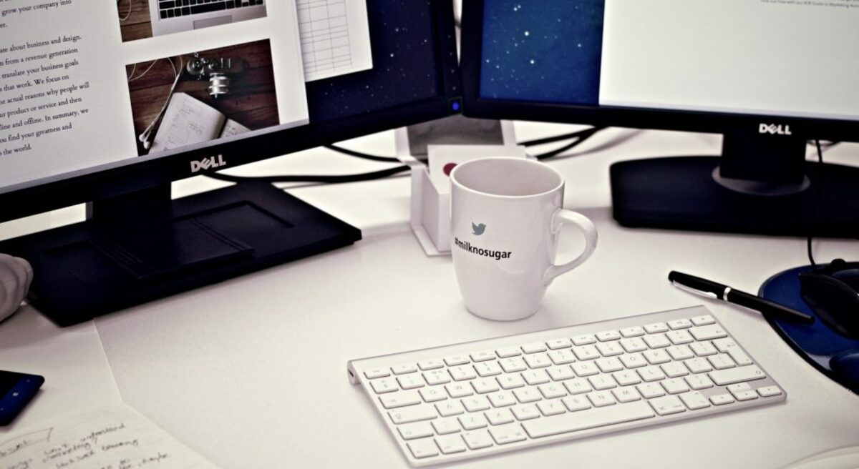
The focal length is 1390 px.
Give the depth of the white ceramic mug at x=508, y=233 relative to the camera. (in centimetres)
=> Estimated at 93.2 centimetres.
How wide does the black pen at x=735, y=296 measure, in centimetres?
=> Around 0.9 centimetres across.
How wide do my fingers need to spread to hold the white ceramic mug at x=508, y=233, in centimetres?
=> 9.9 centimetres wide.
open gripper how much for the mug handle at x=588, y=242, in centimetres?
=> My estimate is 3.1 centimetres.
